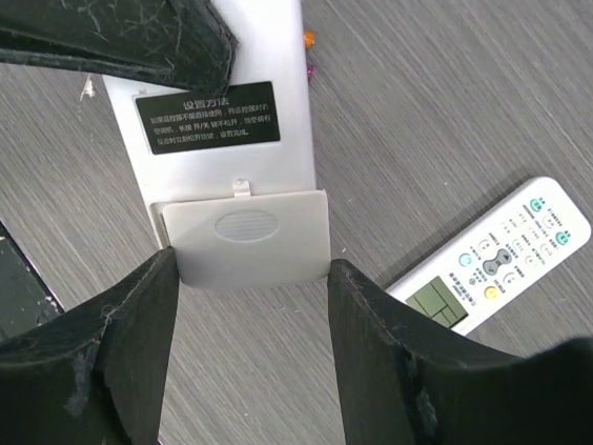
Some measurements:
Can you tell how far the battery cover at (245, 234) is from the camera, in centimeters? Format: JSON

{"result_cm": 14.2}

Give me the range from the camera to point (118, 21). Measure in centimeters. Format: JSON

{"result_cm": 9.6}

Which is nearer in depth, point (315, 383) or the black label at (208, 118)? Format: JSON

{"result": "black label at (208, 118)"}

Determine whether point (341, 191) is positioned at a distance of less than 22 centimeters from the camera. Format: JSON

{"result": false}

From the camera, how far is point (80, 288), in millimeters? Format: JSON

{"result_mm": 290}

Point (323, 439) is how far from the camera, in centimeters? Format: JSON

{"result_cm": 30.0}

